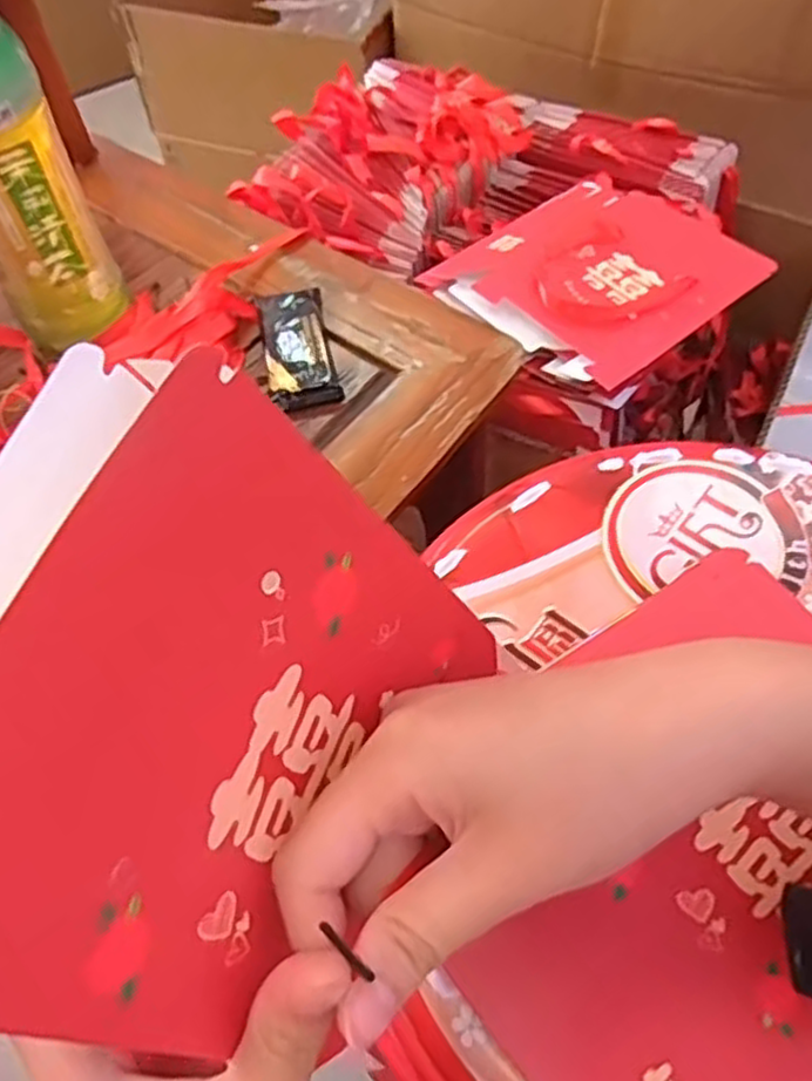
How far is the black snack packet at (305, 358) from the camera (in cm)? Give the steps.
Edges: (285, 292), (310, 409)
Real size ≈ 7.0 cm
Apparent size = √((310 − 285)² + (409 − 292)²) = 120 px
Focal length ≈ 820 px
Distance from the camera = focal length × real size / apparent size = 820 × 7.0 / 120 = 47.8 cm
